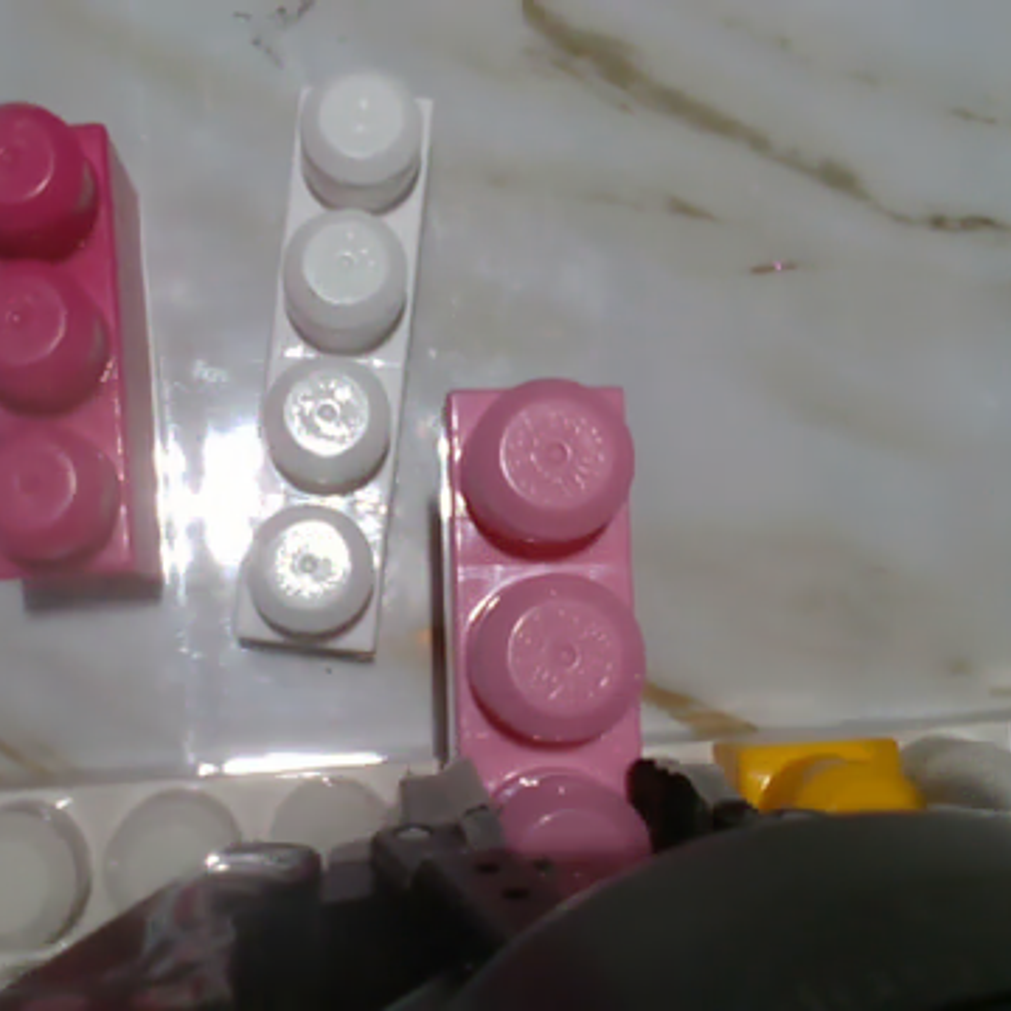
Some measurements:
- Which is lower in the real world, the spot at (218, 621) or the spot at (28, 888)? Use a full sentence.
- Of the spot at (218, 621) and the spot at (28, 888), the spot at (218, 621) is lower.
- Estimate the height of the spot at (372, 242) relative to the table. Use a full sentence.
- Relative to the table, the height of the spot at (372, 242) is 3.7 cm.
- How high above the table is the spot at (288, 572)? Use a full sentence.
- The spot at (288, 572) is 3.8 cm above the table.
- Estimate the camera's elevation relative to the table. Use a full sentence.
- The camera is 29.4 cm above the table.
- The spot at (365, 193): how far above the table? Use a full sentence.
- Measured up from the table, the spot at (365, 193) is at 3.0 cm.
